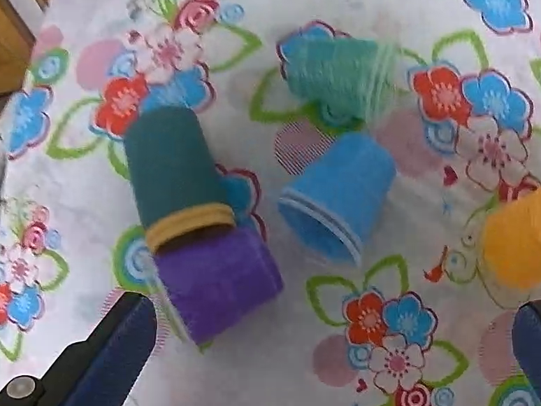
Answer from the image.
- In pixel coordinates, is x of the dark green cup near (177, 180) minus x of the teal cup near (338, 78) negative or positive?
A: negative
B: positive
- A
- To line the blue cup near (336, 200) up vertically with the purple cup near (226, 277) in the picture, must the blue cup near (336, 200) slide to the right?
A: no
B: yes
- A
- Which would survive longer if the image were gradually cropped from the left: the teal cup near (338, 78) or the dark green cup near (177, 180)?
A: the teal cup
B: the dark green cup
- A
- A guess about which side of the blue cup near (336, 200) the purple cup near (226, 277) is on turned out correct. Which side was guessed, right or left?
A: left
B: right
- A
